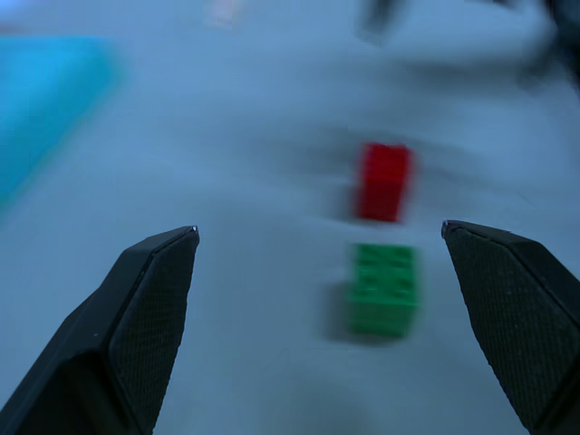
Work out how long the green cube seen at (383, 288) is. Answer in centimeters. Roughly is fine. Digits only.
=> 4
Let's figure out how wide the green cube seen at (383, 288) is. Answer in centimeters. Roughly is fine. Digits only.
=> 3
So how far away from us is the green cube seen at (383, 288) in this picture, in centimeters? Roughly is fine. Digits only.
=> 15
